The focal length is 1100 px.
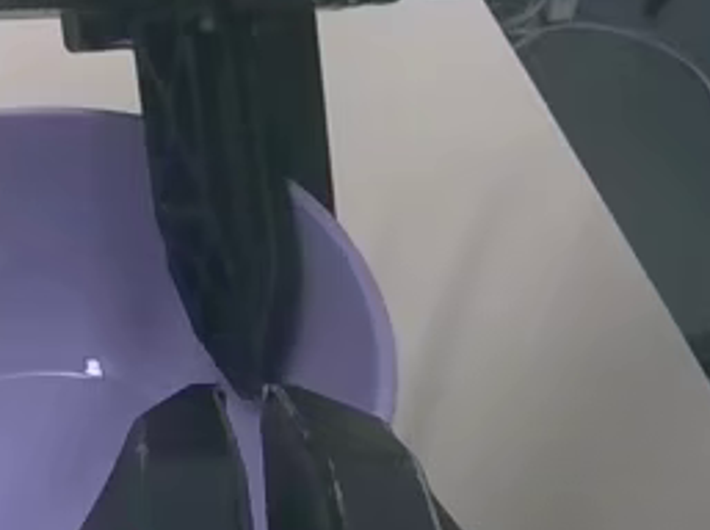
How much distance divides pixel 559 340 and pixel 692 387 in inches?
1.89

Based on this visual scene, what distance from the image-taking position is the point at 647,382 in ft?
1.344

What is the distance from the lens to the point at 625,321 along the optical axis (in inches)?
16.89

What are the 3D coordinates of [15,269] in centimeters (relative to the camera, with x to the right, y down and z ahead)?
(-6.5, 0.1, 20.5)

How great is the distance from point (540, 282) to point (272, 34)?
263 millimetres

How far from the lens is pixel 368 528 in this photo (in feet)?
0.232

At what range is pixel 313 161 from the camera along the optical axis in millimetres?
210

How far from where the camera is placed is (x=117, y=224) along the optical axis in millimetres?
206

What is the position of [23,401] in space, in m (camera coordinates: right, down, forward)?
(-0.063, 0.026, 0.200)

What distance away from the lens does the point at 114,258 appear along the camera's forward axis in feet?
0.678

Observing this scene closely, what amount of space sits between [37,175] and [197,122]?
0.111ft

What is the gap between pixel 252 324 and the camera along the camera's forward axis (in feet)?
0.655

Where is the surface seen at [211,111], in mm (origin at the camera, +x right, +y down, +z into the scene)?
(-25, -27, 193)

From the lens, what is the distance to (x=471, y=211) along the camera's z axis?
468 mm

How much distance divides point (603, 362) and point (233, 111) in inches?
10.07

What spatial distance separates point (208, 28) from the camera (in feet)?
0.621
